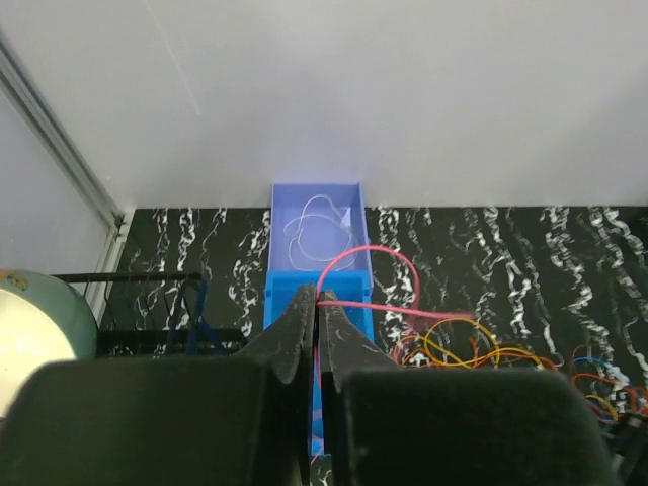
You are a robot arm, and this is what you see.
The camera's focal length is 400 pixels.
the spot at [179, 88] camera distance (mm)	568
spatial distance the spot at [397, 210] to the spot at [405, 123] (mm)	212
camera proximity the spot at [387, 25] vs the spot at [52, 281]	spot at [52, 281]
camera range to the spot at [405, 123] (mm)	633
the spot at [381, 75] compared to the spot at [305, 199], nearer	spot at [381, 75]
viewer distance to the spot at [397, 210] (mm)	804
